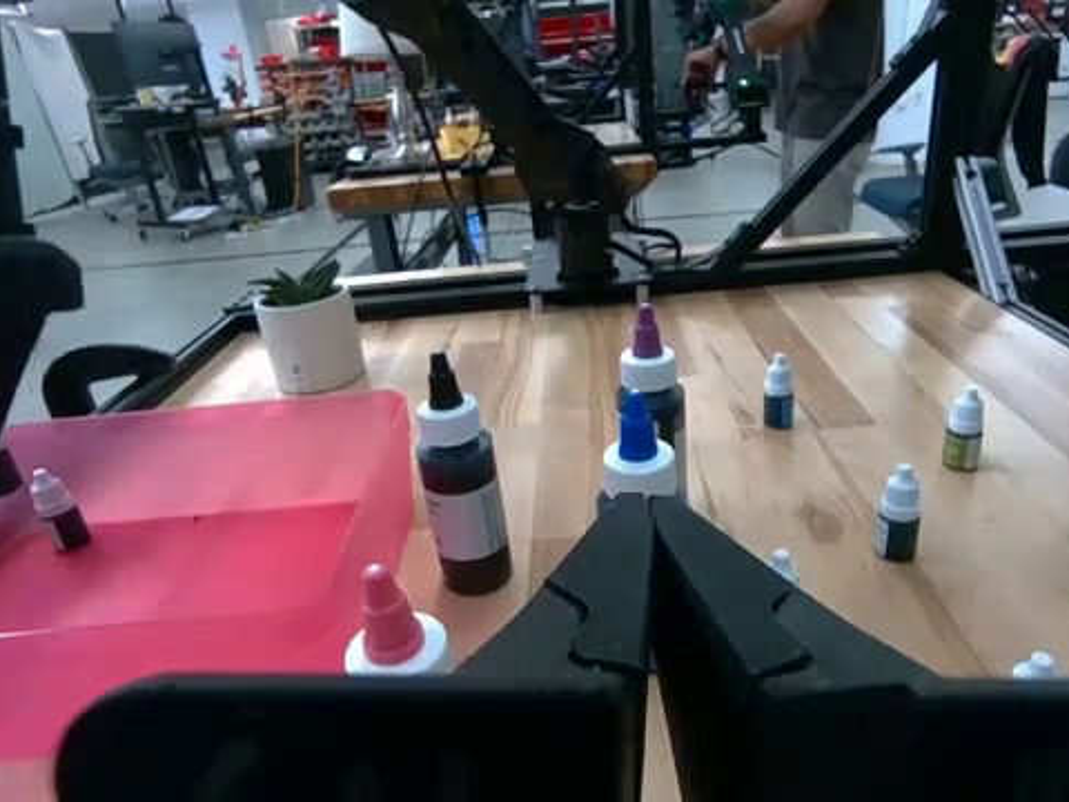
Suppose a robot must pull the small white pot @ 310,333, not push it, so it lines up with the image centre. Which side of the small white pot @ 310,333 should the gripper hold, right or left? Right.
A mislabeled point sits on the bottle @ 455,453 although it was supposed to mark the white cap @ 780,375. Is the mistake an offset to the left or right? Left.
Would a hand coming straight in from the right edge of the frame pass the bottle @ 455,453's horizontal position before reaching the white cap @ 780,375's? No.
